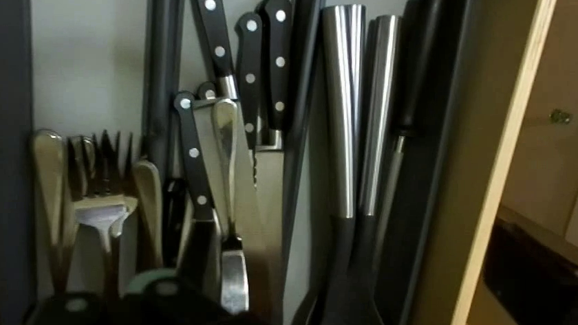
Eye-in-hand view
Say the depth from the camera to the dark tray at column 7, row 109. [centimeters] 36.1
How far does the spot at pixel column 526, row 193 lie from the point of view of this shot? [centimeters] 117.2
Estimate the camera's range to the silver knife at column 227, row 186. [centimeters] 41.3
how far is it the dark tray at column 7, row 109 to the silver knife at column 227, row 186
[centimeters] 17.5
